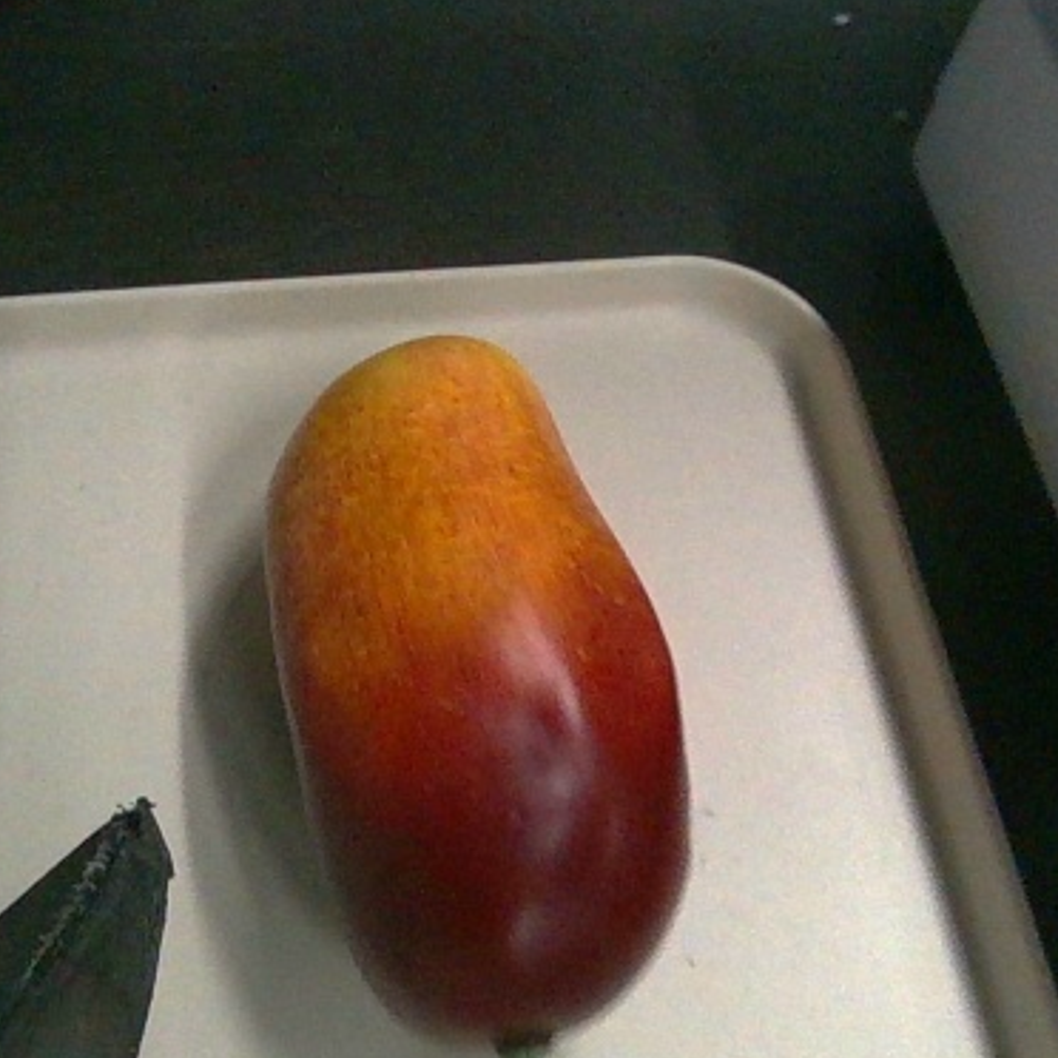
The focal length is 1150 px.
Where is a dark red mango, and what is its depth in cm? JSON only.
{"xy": [476, 692], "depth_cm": 15.4}
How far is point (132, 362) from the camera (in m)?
0.244
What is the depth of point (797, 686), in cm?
21.7
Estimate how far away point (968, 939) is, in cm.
19.7
